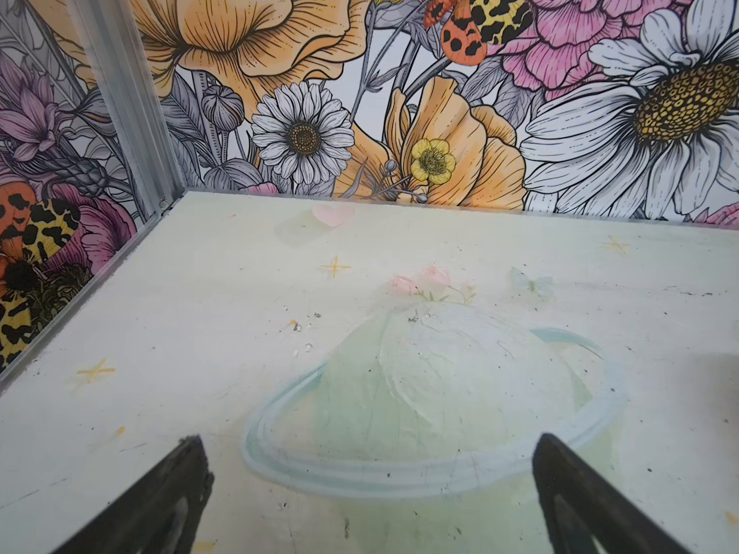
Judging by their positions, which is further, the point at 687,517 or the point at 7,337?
the point at 7,337

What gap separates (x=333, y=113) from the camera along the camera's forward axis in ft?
1.31

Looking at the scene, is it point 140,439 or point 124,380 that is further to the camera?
point 124,380

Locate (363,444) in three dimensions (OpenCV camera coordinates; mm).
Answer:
(-4, 96, 208)

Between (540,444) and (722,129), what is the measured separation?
517 mm

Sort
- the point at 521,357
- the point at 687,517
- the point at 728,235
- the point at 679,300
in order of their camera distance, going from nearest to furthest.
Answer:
the point at 687,517 → the point at 521,357 → the point at 679,300 → the point at 728,235

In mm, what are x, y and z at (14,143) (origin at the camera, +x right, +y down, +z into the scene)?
(-294, -104, 275)

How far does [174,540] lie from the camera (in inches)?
3.26

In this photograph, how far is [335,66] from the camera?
37.1 cm

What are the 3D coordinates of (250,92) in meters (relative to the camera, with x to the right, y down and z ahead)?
(-0.141, -0.206, 0.393)

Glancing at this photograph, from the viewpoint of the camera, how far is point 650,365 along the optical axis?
0.857 feet

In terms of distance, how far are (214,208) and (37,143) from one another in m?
0.15

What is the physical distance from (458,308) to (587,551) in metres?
0.22

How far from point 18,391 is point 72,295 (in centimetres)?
14.6

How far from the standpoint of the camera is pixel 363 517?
0.593ft

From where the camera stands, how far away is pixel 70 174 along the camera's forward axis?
1.078ft

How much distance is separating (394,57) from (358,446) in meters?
0.36

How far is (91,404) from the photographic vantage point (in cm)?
21.8

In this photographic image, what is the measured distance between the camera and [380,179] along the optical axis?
45.0 centimetres

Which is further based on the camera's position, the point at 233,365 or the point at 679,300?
the point at 679,300

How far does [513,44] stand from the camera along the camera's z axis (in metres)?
0.35

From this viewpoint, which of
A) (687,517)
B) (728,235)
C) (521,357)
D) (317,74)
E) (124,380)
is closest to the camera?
(687,517)

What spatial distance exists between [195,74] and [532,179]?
1.420 feet
